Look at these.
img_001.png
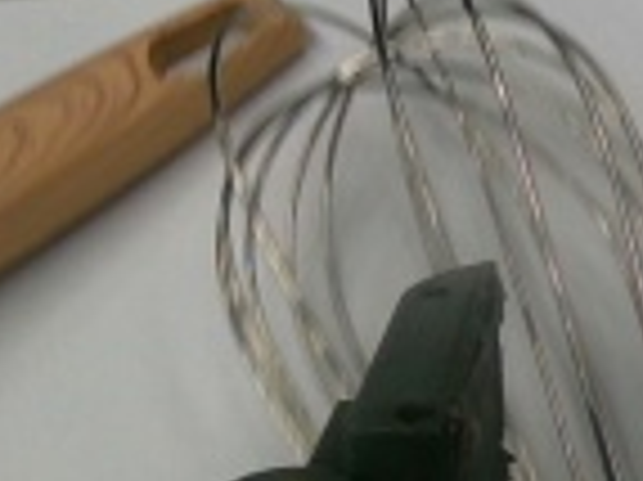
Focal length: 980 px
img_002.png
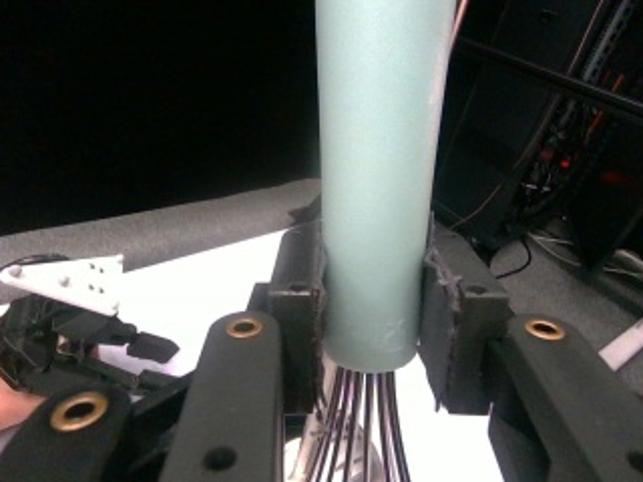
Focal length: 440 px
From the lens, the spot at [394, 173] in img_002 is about 0.082 m away.
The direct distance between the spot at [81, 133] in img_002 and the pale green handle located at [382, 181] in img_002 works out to 1.303 m.
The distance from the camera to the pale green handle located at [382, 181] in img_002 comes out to 0.082 m.
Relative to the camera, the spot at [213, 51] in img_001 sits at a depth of 0.190 m.
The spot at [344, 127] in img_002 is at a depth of 0.081 m.
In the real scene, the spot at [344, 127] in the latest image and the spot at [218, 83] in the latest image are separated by 1.374 m, point to point.
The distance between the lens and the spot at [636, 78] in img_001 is 0.180 m.
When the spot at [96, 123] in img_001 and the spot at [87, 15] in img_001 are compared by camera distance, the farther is the spot at [87, 15] in img_001.
